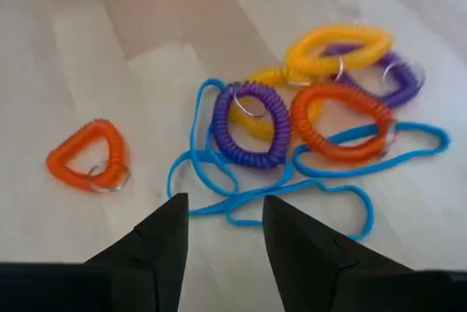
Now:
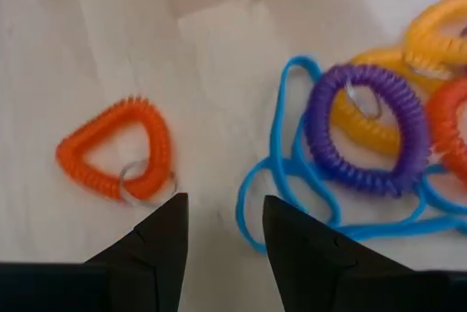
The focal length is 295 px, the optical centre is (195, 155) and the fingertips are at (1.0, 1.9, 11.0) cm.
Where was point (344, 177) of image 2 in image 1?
[237, 159]
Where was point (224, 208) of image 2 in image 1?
[161, 189]
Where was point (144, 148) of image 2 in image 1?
[105, 153]
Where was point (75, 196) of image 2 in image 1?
[61, 192]
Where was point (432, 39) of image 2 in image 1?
[298, 59]
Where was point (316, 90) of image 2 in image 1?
[217, 102]
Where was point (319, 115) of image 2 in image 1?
[219, 118]
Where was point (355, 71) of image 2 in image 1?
[241, 86]
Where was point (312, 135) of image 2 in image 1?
[216, 133]
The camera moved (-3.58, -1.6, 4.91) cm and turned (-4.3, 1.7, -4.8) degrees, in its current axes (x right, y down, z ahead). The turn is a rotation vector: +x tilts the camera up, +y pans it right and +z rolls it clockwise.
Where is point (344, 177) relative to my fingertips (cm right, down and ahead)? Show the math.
Match in image 1: (237, 159)
Lens distortion: small
With the camera's turn undone = (237, 159) rotated by (4.3, -1.7, 4.8) degrees = (229, 140)
Parallax in x = 229 - 344 = -115 px
Pixels from centre = 229 - 195 = 34 px
Depth = (focal length · move right - pixels from centre · move ahead) / parallax = (295 · (-3.58) - 34 · 4.91) / (-115) = (-1056.1 - 166.94) / (-115) = -1223.04 / (-115) = 10.6 cm
Right of the camera = (x - centre x) · depth / focal length = (344 - 195) · 10.6 / 295 = 5.4 cm
Down from the camera = (y - centre y) · depth / focal length = (177 - 155) · 10.6 / 295 = 0.8 cm
From the fingertips = (right, down, depth) - fingertips = (5.4, 0.8, 10.6) - (1.0, 1.9, 11.0) = (4.4, -1.1, -0.4) cm
Between the fingers? maybe
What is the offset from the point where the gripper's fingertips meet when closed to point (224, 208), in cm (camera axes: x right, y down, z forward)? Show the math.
Match in image 1: (161, 189)
Lens distortion: small
With the camera's turn undone = (161, 189) rotated by (4.3, -1.7, 4.8) degrees = (151, 164)
Parallax in x = 151 - 224 = -73 px
Pixels from centre = 151 - 195 = -44 px
Depth = (focal length · move right - pixels from centre · move ahead) / parallax = (295 · (-3.58) - (-44) · 4.91) / (-73) = (-1056.1 - (-216.04)) / (-73) = -840.06 / (-73) = 11.5 cm
Right of the camera = (x - centre x) · depth / focal length = (224 - 195) · 11.5 / 295 = 1.1 cm
Down from the camera = (y - centre y) · depth / focal length = (208 - 155) · 11.5 / 295 = 2.1 cm
From the fingertips = (right, down, depth) - fingertips = (1.1, 2.1, 11.5) - (1.0, 1.9, 11.0) = (0.1, 0.2, 0.5) cm
Between the fingers? maybe
